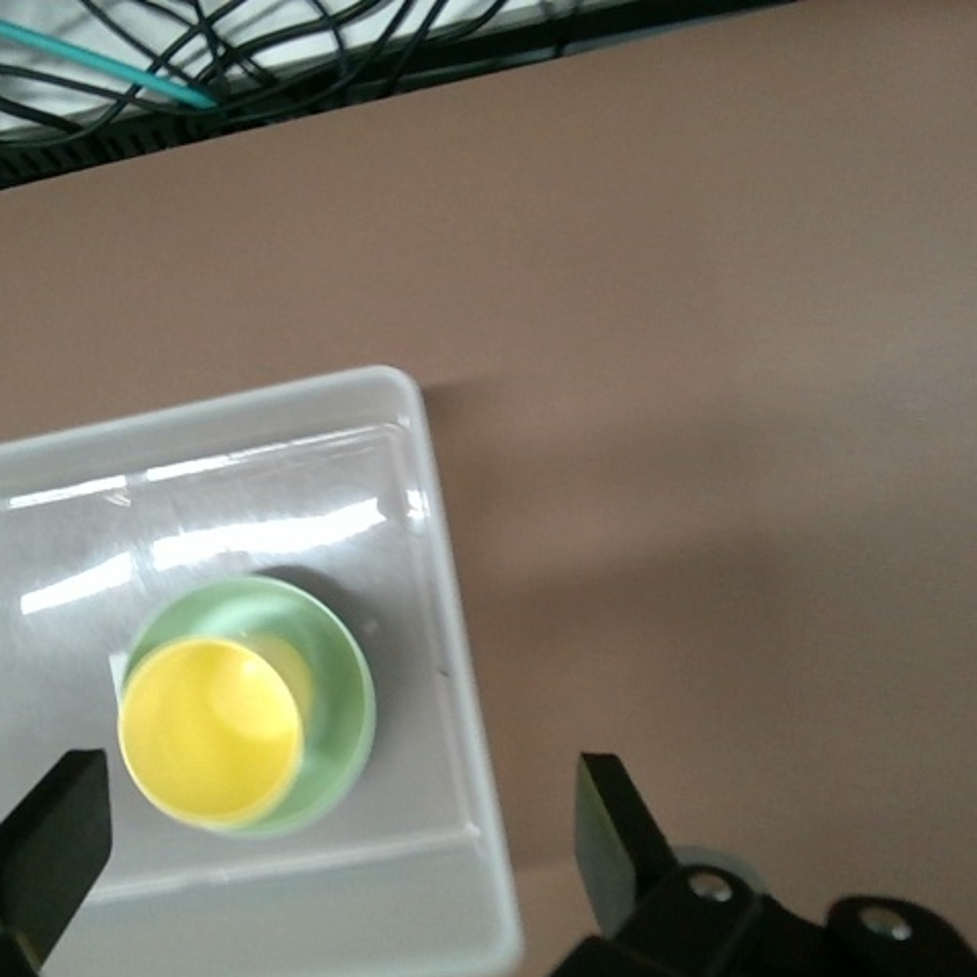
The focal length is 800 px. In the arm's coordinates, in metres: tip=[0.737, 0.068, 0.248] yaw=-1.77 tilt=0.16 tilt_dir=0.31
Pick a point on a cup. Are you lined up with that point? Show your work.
Cup: pixel (248, 715)
Where the gripper would land: (412, 645)
Offset right in the picture ~ -0.073 m
Offset up in the picture ~ -0.025 m
Picture right, in the arm's axes = (cos(yaw), sin(yaw)) = (cos(-1.77), sin(-1.77)) = (-0.198, -0.980)
Picture up, in the arm's axes = (-sin(yaw), cos(yaw)) = (0.980, -0.198)
Move = offset right * picture right + offset up * picture up = -0.073 * (-0.198, -0.980) + (-0.025) * (0.980, -0.198) = (-0.010, 0.076) m
Goal = tip + move = (0.737, 0.068) + (-0.010, 0.076) = (0.727, 0.144) m
Distance to move = sqrt((-0.010)**2 + 0.076**2) = 0.077 m
Lined up (within 0.02 m)? 0.077 >= 0.02, so no
